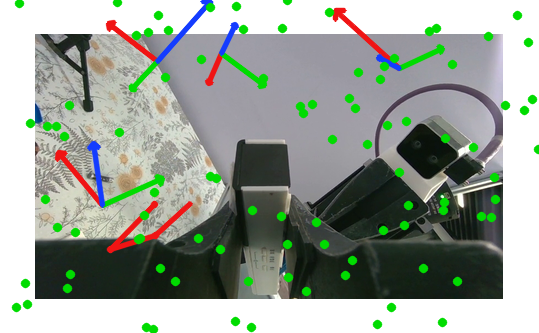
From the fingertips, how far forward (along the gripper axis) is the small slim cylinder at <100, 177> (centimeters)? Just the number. 18
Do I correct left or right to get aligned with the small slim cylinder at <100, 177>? left
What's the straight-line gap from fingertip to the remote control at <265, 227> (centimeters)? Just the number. 4
